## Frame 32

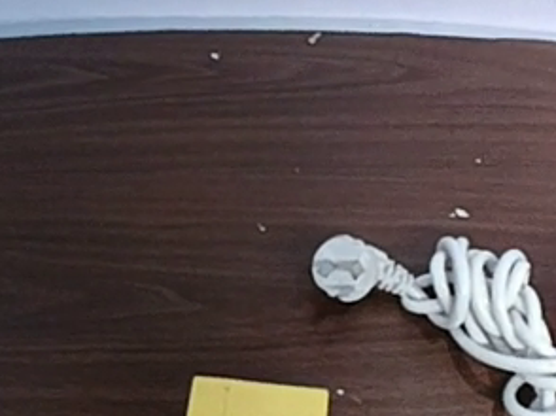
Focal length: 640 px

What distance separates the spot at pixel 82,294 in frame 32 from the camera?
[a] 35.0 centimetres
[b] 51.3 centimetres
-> a
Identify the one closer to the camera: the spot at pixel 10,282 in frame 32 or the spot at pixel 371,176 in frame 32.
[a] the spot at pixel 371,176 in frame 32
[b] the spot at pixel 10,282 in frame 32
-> b
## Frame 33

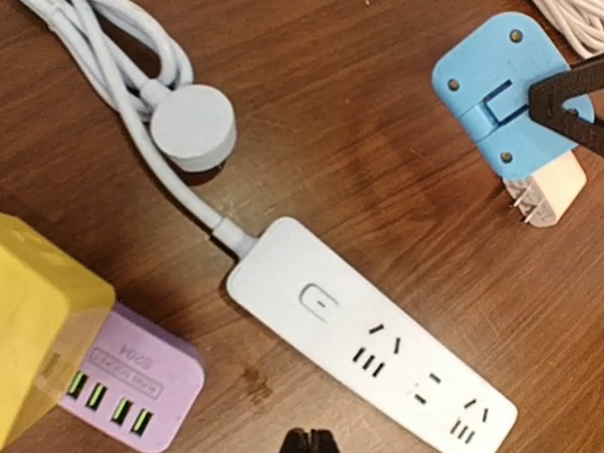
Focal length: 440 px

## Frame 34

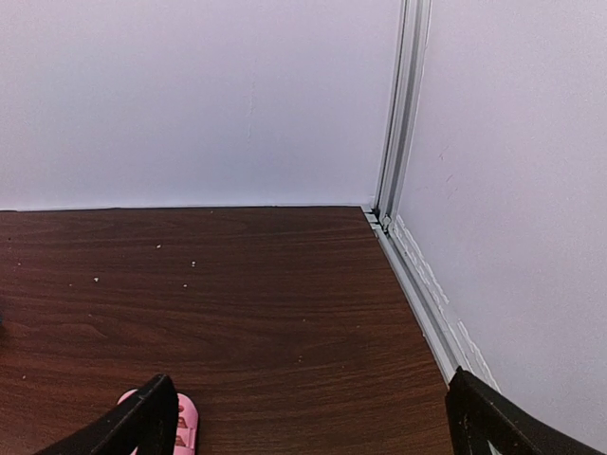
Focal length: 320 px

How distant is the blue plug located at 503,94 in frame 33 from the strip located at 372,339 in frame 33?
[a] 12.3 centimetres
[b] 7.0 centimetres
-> a
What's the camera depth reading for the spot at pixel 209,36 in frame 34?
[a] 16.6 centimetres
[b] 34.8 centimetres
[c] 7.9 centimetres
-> b
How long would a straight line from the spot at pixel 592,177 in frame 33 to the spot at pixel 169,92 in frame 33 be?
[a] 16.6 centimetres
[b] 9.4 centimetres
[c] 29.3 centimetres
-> c
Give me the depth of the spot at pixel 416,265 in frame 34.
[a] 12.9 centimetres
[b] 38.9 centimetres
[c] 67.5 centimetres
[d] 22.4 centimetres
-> b
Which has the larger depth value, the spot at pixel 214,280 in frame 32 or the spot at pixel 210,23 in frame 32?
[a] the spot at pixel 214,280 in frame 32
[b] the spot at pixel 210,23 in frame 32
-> b
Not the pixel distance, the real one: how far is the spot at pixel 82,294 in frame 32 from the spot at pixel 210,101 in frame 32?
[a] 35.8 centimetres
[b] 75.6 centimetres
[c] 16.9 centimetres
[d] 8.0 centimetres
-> c
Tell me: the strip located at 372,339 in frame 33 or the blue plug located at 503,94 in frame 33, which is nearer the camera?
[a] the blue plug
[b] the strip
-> a
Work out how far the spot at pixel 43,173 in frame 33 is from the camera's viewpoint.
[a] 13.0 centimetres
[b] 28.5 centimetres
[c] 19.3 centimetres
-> c
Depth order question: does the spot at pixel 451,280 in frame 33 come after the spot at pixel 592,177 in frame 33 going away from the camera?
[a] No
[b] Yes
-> a
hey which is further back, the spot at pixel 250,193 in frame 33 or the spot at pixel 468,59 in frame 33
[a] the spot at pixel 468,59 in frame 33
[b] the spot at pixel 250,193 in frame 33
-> b
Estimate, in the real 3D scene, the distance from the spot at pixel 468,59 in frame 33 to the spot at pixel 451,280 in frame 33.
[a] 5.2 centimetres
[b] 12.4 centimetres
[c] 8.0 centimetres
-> b
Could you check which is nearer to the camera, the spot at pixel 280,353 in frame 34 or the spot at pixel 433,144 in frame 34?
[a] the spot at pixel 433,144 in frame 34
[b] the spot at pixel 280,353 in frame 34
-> b
